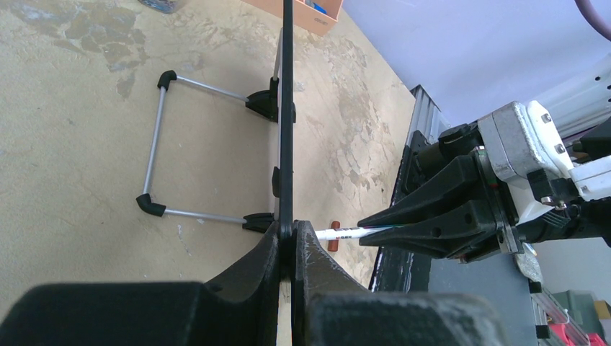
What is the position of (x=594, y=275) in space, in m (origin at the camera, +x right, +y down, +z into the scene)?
(0.905, 0.316, 0.974)

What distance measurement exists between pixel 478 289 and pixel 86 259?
0.647 metres

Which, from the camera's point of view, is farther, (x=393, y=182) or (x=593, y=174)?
(x=393, y=182)

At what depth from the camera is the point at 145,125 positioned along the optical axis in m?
0.301

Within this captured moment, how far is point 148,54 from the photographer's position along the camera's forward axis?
0.333 meters

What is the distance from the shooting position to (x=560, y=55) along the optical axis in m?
0.660

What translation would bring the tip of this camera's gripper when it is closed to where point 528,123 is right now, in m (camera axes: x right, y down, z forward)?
(0.126, -0.053, 0.017)

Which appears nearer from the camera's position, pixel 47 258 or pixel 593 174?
pixel 593 174

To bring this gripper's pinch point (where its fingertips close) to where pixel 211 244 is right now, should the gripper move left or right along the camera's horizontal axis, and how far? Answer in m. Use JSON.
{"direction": "left", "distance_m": 0.088}

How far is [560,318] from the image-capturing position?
2.562 feet

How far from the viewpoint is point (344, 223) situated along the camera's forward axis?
43.4 cm

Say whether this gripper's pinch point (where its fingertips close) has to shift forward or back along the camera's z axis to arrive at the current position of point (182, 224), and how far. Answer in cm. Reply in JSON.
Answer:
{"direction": "forward", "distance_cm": 14.0}

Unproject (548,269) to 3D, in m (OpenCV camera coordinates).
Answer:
(0.809, 0.315, 1.038)

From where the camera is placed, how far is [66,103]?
0.262 m

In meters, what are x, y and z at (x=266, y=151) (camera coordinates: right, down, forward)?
(-0.055, -0.031, 0.391)

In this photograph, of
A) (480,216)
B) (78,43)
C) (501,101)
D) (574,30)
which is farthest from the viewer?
(501,101)

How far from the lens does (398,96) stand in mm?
718

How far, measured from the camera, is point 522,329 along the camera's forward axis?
0.674 m

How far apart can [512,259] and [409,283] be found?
1.644ft

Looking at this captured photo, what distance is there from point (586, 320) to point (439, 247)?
3.229 feet

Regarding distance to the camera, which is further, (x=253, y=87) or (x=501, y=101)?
(x=501, y=101)

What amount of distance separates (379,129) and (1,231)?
0.536m

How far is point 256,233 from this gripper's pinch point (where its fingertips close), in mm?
197

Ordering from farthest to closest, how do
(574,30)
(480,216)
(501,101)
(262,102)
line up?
(501,101), (574,30), (262,102), (480,216)

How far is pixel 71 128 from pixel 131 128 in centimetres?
4.6

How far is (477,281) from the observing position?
0.619 metres

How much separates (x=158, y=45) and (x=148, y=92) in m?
0.068
